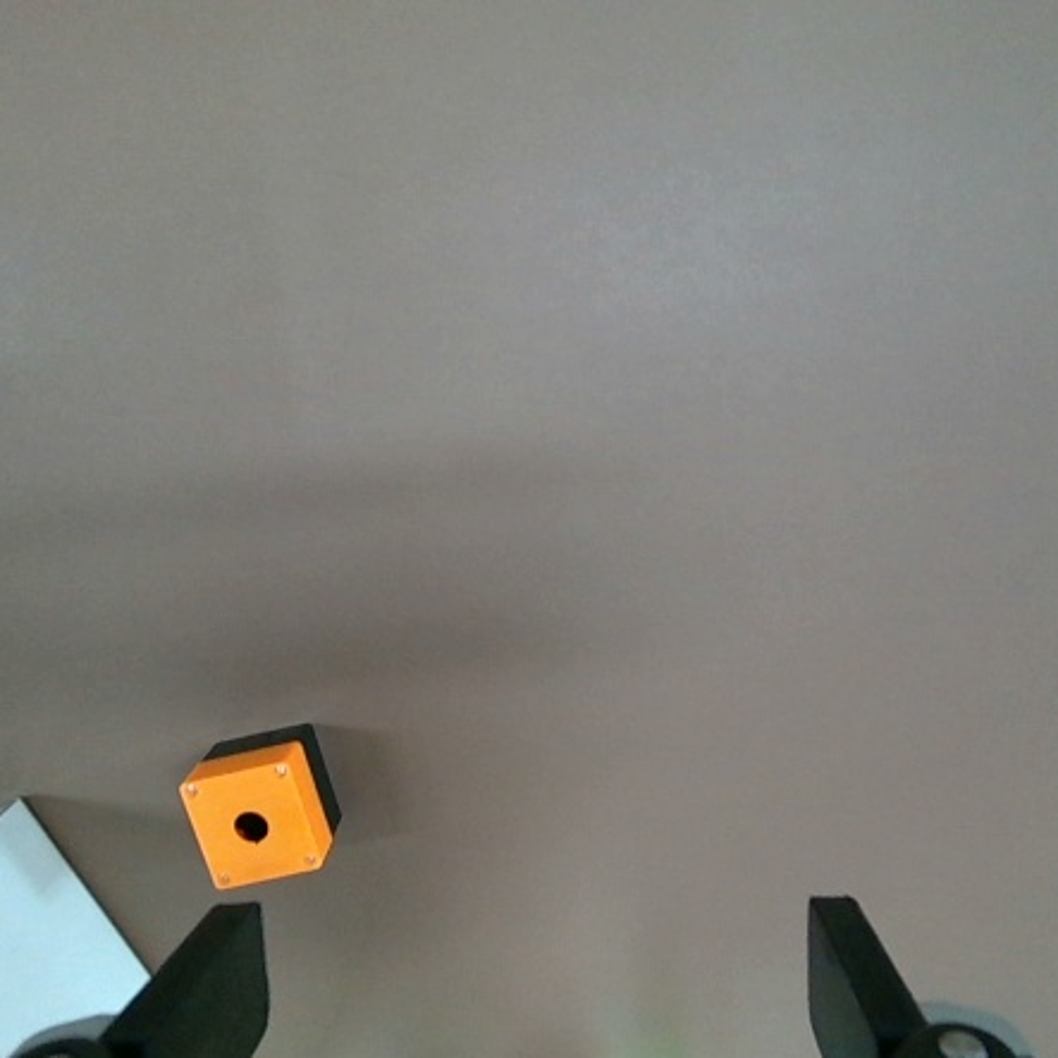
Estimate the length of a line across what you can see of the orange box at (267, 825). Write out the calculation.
Actual size ≈ 9.6 cm
Edges: (240, 739), (283, 875)
Size in the image = sqrt((283 - 240)^2 + (875 - 739)^2) = 143 px
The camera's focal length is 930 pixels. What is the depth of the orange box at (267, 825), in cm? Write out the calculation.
Distance = focal length * actual size / size in the image = 930 * 9.6 / 143 = 62.4 cm
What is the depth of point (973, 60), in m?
0.550
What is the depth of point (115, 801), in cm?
64.9
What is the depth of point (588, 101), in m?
0.548
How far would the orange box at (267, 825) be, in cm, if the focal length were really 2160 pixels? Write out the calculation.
Distance = focal length * actual size / size in the image = 2160 * 9.6 / 143 = 145.0 cm
